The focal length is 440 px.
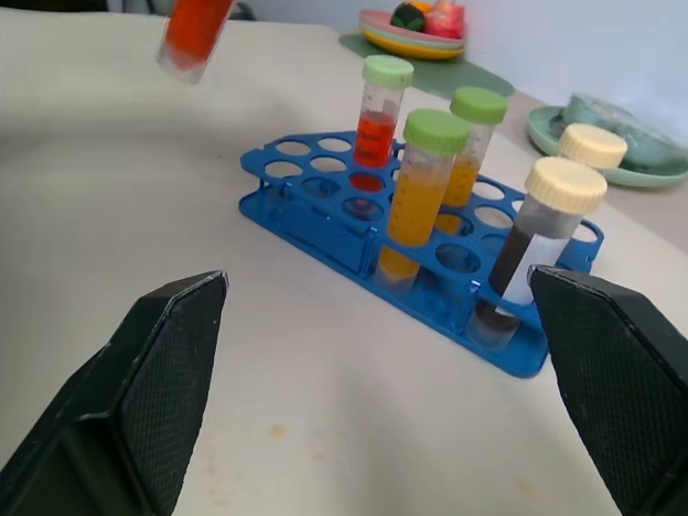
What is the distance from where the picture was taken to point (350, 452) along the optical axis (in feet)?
0.681

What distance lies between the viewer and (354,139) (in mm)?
368

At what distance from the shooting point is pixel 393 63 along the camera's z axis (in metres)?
0.298

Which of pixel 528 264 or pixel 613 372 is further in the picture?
pixel 528 264

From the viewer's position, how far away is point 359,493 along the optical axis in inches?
7.61

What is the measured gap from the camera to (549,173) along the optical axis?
20.0cm

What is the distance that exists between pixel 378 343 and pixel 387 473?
78 millimetres

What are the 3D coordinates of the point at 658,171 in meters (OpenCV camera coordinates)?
(0.349, -0.096, 0.484)

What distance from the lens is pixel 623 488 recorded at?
0.068 metres

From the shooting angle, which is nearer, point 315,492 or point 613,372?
point 613,372

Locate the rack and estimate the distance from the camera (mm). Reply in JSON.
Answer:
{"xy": [311, 229], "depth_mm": 302}

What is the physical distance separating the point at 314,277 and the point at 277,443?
12.1 centimetres

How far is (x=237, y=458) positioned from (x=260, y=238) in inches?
6.45

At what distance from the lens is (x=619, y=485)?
0.069 m

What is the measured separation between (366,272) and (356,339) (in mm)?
50

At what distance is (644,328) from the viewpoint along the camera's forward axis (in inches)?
2.65

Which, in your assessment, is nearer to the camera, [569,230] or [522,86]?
[569,230]

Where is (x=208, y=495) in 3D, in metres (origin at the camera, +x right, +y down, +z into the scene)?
(-0.057, 0.100, 0.183)
